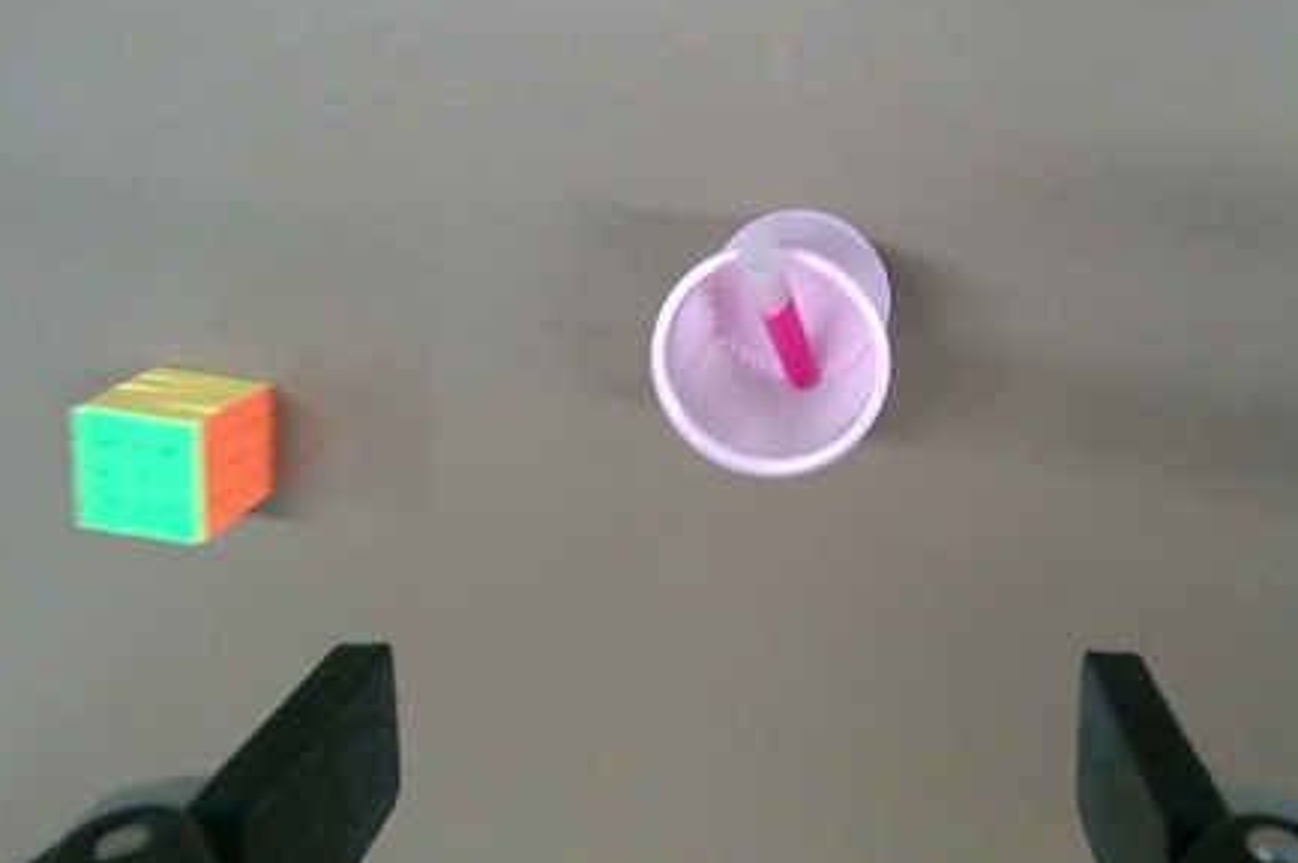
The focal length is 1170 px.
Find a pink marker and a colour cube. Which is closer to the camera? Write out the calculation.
Pink marker: at (765, 265), depth ≈ 41.9 cm
Colour cube: at (175, 450), depth ≈ 51.6 cm
Comparison: 41.9 < 51.6
Closer to the camera: pink marker
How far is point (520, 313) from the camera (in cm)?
54.2
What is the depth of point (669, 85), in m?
0.511
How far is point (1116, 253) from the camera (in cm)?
50.7
